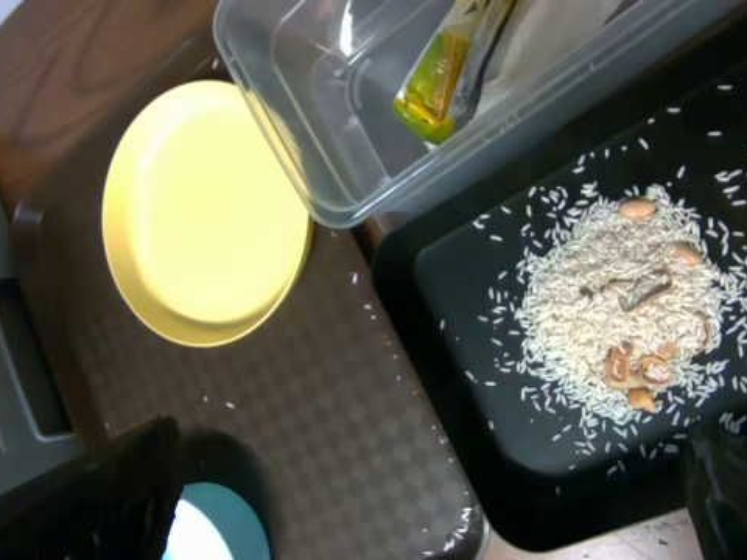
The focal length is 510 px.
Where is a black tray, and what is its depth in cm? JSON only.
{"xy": [553, 504], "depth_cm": 28.6}
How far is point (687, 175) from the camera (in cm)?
26.0
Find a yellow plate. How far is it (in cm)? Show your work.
Pixel: (207, 223)
Edges: (137, 117), (255, 326)
Span in the image = √((255 - 137)² + (326 - 117)²) = 240 px
Actual span ≈ 18.1 cm
Distance = focal length · actual span / span in the image = 510 · 18.1 / 240 = 38.5 cm
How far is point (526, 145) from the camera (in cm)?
26.3
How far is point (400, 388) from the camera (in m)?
0.321
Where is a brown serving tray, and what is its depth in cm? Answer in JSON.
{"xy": [326, 444], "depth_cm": 34.2}
